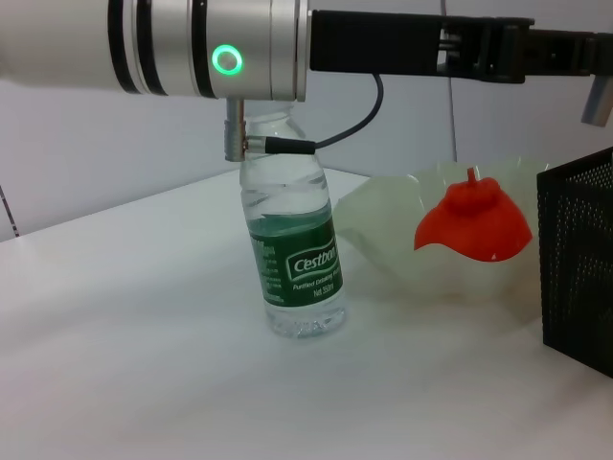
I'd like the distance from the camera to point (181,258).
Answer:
Approx. 0.618 m.
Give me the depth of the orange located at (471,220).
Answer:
Approx. 0.438 m.
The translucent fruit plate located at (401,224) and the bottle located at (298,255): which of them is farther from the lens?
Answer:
The translucent fruit plate.
